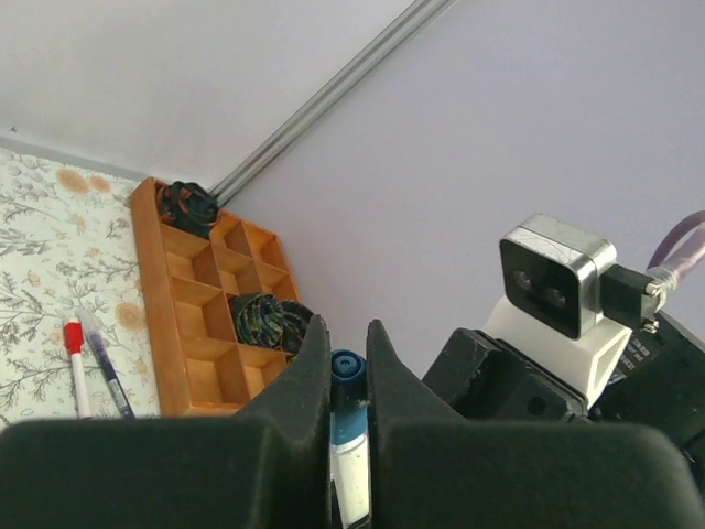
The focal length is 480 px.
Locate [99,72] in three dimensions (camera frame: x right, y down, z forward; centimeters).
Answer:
(-30.4, -23.1, 57.2)

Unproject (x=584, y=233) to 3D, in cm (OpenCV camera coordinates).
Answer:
(9.6, -1.3, 19.2)

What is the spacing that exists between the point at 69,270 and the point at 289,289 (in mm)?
348

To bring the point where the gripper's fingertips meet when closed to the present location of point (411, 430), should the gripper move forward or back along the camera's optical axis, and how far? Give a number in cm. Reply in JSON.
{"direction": "back", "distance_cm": 10.9}

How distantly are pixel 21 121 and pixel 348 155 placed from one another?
45.8cm

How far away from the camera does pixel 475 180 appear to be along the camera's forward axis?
2.339ft

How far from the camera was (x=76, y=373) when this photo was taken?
0.45m

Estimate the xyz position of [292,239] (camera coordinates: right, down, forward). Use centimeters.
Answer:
(-10.7, -4.4, 84.9)

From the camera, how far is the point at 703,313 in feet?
1.88

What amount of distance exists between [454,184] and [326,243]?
0.24 metres

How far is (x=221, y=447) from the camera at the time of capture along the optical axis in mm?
33

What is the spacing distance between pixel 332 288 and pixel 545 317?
616 millimetres

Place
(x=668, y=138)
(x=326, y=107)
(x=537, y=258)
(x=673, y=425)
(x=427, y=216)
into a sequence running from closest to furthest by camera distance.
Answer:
(x=537, y=258) → (x=673, y=425) → (x=668, y=138) → (x=427, y=216) → (x=326, y=107)

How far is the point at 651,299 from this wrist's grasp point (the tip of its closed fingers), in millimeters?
115

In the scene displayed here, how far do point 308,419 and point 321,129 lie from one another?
80.6 centimetres

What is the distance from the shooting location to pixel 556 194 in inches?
26.01

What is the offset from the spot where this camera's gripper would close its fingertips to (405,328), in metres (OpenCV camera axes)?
(0.084, 0.081, 0.599)

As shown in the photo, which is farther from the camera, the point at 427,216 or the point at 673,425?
the point at 427,216

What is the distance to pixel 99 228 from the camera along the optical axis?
600mm

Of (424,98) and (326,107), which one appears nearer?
(424,98)

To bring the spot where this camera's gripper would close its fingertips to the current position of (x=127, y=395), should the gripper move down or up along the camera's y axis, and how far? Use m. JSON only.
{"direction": "down", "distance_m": 0.115}

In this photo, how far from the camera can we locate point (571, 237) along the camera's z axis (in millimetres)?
193

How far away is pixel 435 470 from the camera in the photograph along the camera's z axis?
0.112 ft

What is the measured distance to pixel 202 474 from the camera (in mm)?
32

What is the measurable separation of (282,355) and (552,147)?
48.0cm

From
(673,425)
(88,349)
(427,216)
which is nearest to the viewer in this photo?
(673,425)

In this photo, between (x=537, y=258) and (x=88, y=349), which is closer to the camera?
(x=537, y=258)
